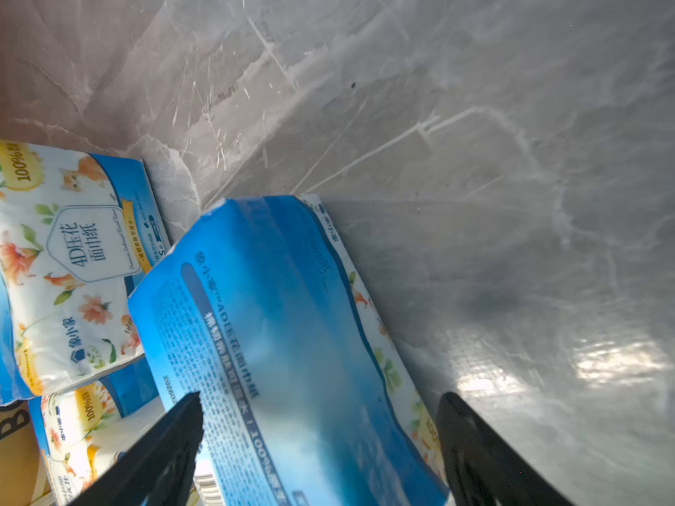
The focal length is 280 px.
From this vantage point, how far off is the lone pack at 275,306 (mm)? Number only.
95
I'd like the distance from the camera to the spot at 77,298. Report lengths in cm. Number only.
14.8
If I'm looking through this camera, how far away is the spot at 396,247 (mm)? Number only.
137
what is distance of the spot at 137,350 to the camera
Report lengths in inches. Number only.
6.8
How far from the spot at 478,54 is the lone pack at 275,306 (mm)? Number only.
117
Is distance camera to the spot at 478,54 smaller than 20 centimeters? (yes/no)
yes
